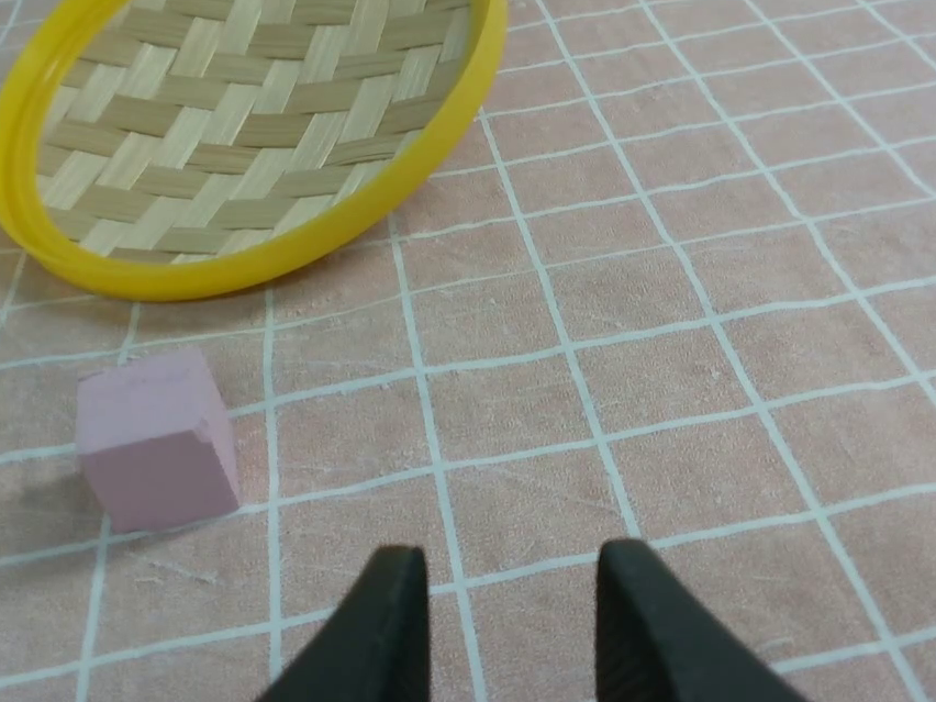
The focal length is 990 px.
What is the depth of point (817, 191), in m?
0.370
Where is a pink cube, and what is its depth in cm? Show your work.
Pixel: (152, 411)
Opposite edges: (135, 361), (176, 525)
Size in the image = sqrt((176 - 135)^2 + (525 - 361)^2) = 169 px
Physical size ≈ 4.8 cm
Depth = focal length * physical size / size in the image = 990 * 4.8 / 169 = 28.1 cm
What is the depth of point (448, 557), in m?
0.266
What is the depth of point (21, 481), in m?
0.304
